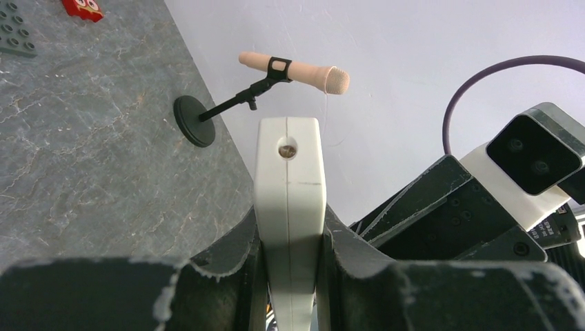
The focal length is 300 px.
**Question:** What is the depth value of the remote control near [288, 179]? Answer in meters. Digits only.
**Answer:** 0.08

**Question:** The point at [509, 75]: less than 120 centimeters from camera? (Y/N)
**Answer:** Y.

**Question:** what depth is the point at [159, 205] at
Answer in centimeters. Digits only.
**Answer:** 46

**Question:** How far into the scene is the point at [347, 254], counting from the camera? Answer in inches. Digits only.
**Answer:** 3

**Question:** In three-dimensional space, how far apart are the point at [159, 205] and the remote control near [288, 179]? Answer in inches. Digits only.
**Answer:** 17

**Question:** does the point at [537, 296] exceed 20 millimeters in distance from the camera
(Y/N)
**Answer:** Y.

